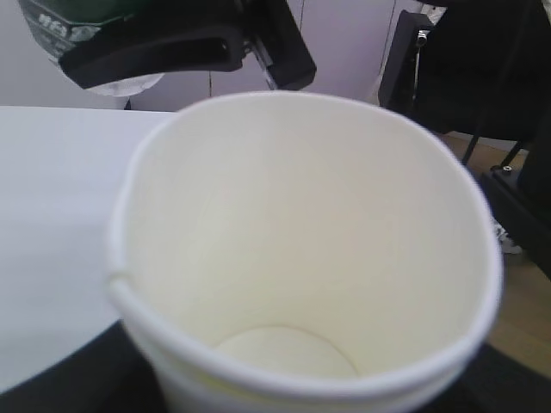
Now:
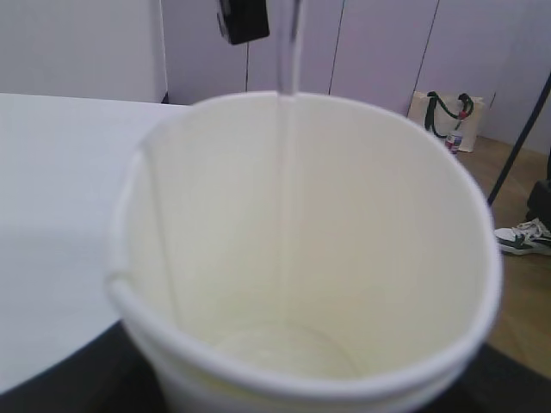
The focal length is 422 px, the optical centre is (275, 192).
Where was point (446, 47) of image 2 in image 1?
hidden
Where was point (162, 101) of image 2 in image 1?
[124, 108]
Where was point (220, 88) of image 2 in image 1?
[184, 93]
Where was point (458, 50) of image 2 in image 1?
hidden
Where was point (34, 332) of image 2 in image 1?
out of view
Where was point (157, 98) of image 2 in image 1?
[120, 105]
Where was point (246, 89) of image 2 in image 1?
[211, 94]
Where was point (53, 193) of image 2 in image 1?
[7, 204]
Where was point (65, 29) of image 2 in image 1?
[19, 37]
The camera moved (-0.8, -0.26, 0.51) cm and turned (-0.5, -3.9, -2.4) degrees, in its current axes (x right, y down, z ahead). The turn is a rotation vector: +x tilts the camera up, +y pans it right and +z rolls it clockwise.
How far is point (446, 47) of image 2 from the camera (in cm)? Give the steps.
Match in image 1: hidden, so can't triangulate
Depth ≈ 165.6 cm
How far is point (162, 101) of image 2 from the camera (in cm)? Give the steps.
Match in image 1: (124, 108)
Lens distortion: small
Without the rotation = (124, 108) rotated by (0.5, 3.9, 2.4) degrees = (159, 100)
Disparity in x = 159 - 162 = -3 px, too small to triangulate
Depth ≈ 162.8 cm
